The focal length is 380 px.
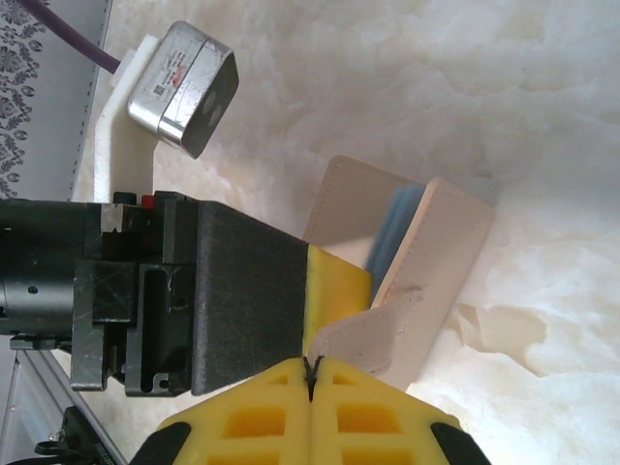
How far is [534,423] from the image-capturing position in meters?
0.170

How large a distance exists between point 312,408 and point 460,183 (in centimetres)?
16.1

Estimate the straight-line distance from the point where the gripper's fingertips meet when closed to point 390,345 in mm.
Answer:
69

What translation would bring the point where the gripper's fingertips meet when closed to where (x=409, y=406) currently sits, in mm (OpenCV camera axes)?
(17, -5, -25)

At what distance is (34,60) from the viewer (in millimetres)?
499

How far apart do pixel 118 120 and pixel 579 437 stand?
8.90 inches

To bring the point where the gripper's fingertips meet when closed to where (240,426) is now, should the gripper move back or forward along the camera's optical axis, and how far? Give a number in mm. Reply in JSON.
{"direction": "back", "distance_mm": 23}

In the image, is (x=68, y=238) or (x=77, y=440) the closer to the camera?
(x=68, y=238)

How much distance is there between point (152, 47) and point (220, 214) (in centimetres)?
7.9

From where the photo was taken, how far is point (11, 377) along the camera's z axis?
1.955ft

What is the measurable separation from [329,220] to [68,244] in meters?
0.143

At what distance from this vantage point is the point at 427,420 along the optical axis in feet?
0.207

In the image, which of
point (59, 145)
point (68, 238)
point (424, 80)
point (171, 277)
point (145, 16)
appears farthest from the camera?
point (59, 145)

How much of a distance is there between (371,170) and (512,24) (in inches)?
3.93

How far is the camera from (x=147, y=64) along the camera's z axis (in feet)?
0.472

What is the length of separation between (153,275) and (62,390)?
48.8 centimetres

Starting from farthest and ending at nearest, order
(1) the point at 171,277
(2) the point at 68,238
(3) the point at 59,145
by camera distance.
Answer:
(3) the point at 59,145 → (2) the point at 68,238 → (1) the point at 171,277

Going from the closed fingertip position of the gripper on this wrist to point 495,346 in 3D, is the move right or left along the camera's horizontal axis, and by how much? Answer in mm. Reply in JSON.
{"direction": "right", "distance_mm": 89}

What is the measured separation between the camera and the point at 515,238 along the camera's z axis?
0.588 feet

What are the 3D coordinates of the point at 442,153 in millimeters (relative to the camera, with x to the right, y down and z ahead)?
(71, -44, 203)

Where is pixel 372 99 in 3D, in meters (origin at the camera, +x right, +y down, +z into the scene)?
(0.038, -0.084, 0.231)

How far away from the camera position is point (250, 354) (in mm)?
118

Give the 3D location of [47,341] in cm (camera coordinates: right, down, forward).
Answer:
(-10.6, 4.3, 15.3)

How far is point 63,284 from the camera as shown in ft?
0.438

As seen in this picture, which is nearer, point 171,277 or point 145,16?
point 171,277

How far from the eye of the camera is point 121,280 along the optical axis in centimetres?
11.6
